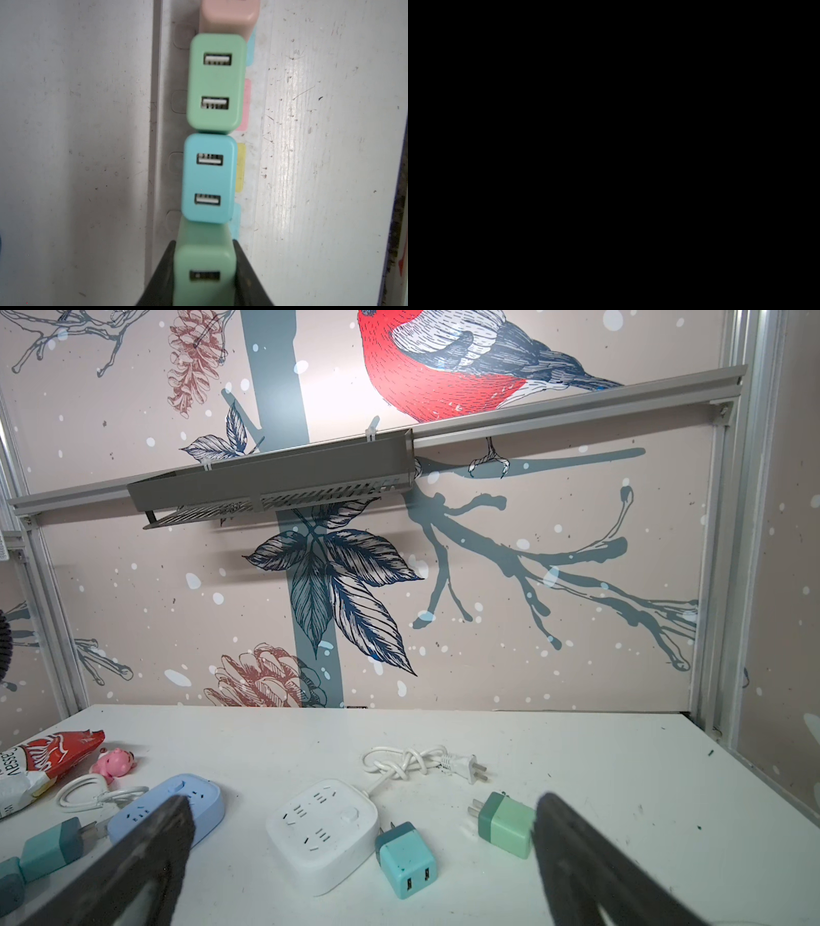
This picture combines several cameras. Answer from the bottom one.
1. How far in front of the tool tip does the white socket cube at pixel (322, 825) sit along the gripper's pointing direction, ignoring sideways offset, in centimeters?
15.5
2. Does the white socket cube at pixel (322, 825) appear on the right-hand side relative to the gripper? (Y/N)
N
